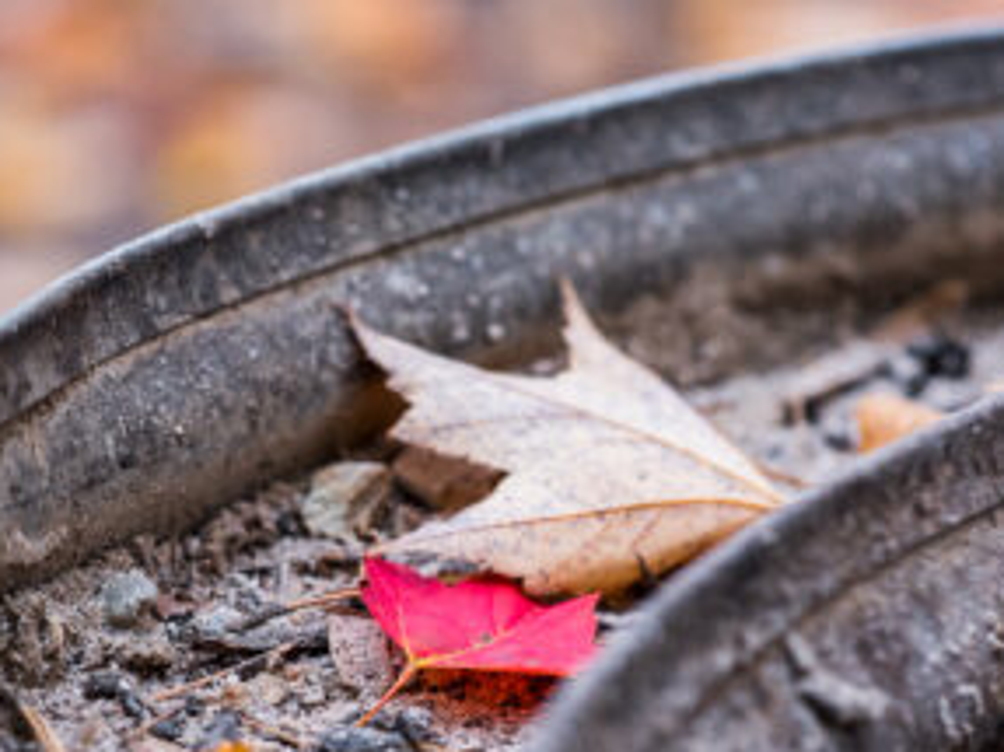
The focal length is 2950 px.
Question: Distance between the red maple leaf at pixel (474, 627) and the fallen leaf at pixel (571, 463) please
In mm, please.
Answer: My estimate is 39 mm.

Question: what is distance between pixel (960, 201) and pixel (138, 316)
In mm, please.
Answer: It comes to 214 mm.

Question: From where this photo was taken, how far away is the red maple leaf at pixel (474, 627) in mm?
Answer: I'd say 501 mm.

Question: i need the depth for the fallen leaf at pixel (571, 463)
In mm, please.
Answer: Depth: 522 mm.

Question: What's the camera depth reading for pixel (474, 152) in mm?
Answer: Looks like 571 mm.

